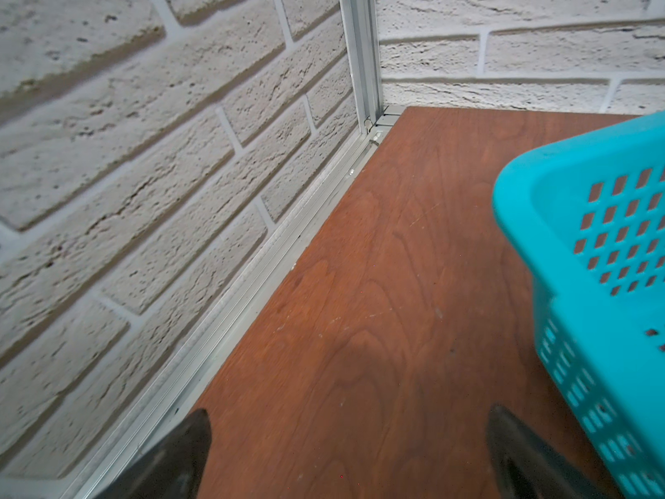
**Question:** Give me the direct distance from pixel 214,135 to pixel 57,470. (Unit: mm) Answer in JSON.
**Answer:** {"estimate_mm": 257}

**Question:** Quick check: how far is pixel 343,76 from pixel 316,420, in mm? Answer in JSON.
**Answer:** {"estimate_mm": 380}

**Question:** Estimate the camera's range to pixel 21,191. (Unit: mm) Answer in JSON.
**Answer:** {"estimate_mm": 165}

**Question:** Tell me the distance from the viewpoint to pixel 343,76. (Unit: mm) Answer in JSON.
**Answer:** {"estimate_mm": 381}

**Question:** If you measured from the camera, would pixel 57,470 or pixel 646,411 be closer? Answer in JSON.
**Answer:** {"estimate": "pixel 646,411"}

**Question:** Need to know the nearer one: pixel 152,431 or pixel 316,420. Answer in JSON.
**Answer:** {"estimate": "pixel 316,420"}

